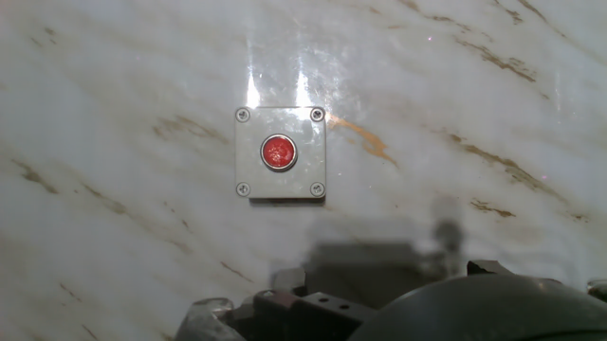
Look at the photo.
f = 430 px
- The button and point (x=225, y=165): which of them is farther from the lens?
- point (x=225, y=165)
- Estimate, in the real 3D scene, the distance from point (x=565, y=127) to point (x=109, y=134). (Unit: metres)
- 0.450 meters
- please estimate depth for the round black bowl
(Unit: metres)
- I can't find the round black bowl in this picture.
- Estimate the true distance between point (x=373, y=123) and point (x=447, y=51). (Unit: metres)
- 0.101 meters
